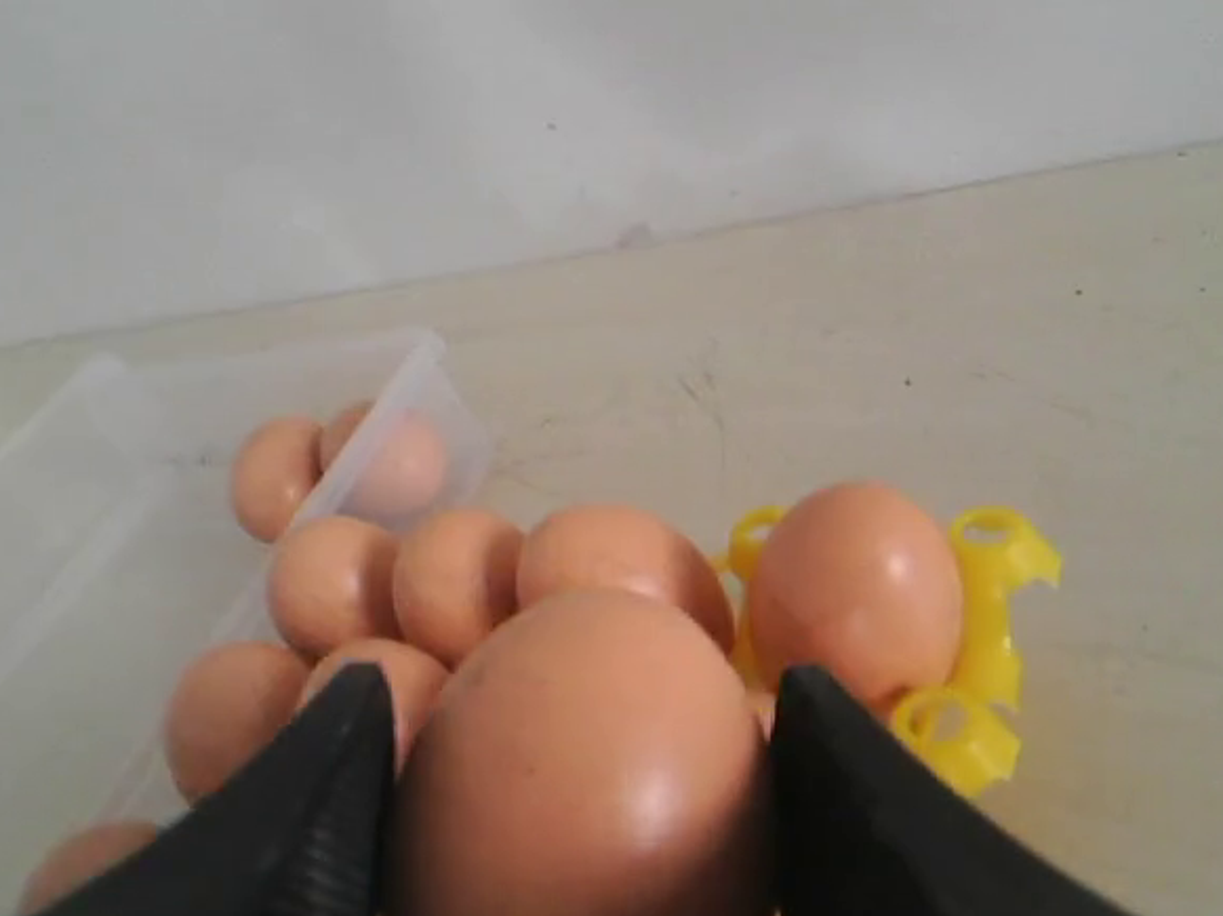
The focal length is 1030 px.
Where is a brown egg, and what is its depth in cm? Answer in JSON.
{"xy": [582, 826], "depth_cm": 9.1}
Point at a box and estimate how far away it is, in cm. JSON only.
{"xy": [91, 559], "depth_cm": 50.5}
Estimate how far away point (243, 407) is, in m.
0.451
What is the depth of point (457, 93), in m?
0.465
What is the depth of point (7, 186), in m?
0.674
